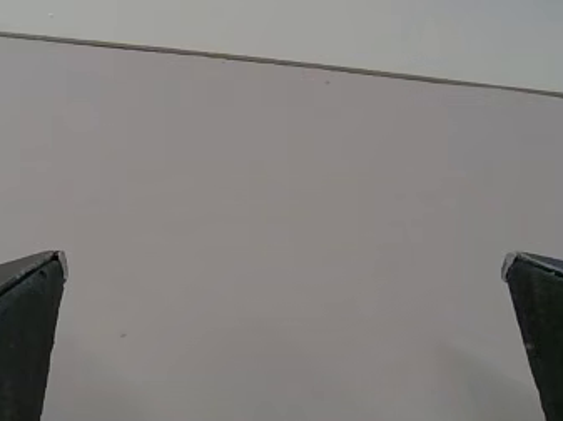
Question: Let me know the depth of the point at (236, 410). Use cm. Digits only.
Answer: 11.3

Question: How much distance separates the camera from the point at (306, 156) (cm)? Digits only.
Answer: 18.4

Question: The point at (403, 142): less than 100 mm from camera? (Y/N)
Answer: N

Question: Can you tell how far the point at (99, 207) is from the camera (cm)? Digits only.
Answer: 15.9

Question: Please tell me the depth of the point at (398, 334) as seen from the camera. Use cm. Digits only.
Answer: 12.7

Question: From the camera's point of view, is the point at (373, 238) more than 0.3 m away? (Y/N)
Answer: N

